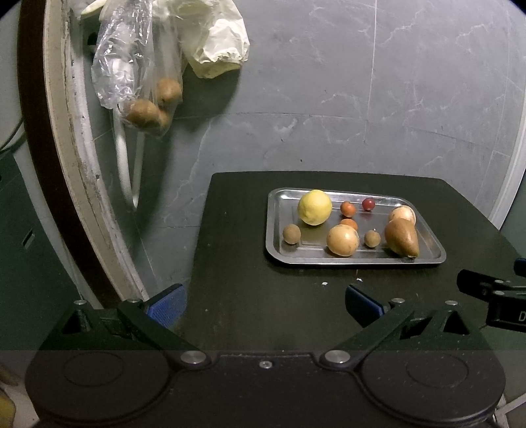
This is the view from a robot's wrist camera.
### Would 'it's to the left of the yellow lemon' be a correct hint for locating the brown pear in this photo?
no

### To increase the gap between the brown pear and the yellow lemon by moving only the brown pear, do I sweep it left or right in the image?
right

